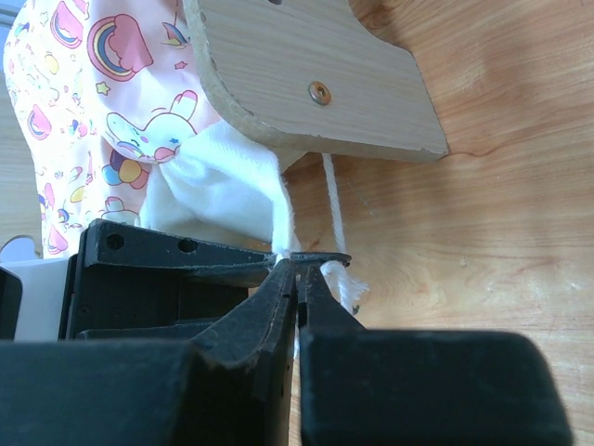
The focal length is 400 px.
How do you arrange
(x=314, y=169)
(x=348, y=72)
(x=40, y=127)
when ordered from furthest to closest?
1. (x=40, y=127)
2. (x=314, y=169)
3. (x=348, y=72)

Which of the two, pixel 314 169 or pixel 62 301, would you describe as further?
pixel 314 169

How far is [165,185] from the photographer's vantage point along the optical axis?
0.751 feet

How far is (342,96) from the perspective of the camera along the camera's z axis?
19.0cm

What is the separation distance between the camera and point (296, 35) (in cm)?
18.6

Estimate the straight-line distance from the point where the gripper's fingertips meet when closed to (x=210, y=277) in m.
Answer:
0.070

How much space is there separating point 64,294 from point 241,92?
0.122 m

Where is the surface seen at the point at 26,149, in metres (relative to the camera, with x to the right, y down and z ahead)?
(-0.370, -0.101, 0.558)

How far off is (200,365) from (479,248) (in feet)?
0.706

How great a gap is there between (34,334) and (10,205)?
43.3 cm

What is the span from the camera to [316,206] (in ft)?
1.093

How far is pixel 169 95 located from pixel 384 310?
0.196 metres

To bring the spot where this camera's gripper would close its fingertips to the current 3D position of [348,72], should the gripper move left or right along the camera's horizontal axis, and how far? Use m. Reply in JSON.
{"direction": "right", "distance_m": 0.025}

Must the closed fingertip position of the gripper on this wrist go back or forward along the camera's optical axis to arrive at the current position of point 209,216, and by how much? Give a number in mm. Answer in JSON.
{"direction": "forward", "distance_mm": 66}

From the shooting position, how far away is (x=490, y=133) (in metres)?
0.215

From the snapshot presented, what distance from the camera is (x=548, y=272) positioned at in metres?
0.195

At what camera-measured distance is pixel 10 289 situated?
16.9 centimetres

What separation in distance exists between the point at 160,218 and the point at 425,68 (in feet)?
0.617

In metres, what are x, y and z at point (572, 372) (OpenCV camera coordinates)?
(0.135, 0.073, 0.187)

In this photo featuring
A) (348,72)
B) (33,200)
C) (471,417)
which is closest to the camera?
(471,417)

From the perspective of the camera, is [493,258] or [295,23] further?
[493,258]

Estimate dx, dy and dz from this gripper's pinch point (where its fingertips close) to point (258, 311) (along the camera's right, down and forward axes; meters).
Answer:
(-0.010, 0.004, -0.053)

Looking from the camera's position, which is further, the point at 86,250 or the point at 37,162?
the point at 37,162

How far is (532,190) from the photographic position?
0.199 metres

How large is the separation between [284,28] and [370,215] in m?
0.147

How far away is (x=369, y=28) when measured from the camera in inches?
11.03

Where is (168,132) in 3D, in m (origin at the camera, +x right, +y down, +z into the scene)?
(-0.060, -0.042, 0.189)
